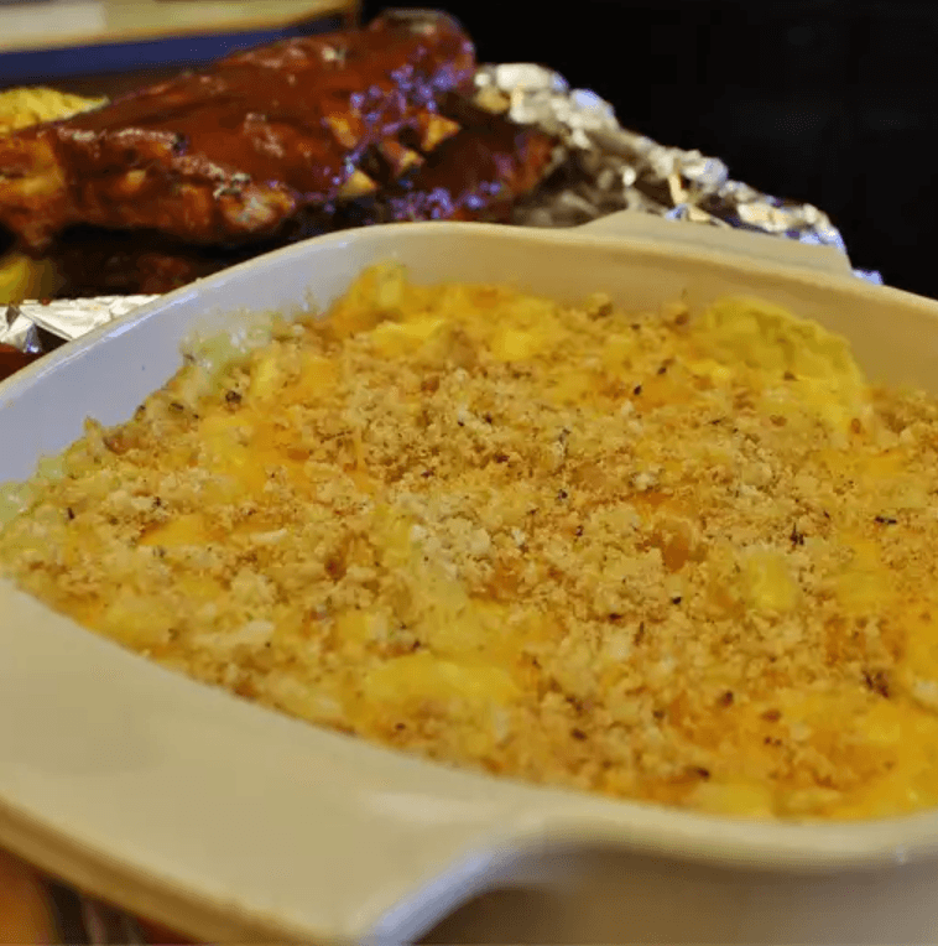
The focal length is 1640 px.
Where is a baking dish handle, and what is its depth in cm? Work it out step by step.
Location: (717, 240)
Opposite edges: (578, 228), (848, 263)
Apparent span = sqrt((848 - 578)^2 + (263 - 228)^2) = 272 px
Actual span: about 10.0 cm
Depth = focal length * actual span / apparent span = 1640 * 10.0 / 272 = 60.3 cm
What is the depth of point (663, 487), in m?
0.534
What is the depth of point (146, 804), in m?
0.410
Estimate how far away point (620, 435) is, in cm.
54.9
